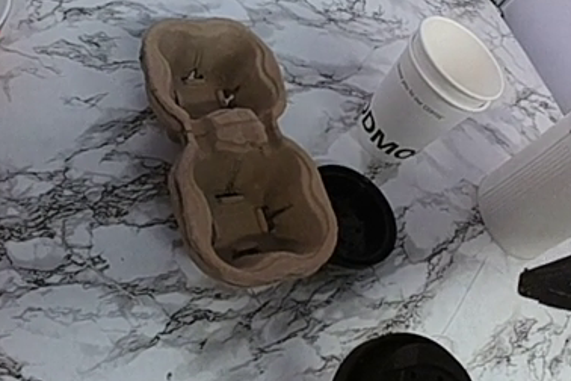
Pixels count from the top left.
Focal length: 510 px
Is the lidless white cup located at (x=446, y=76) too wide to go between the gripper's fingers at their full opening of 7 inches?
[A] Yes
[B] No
B
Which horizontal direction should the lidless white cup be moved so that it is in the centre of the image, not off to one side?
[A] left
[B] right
A
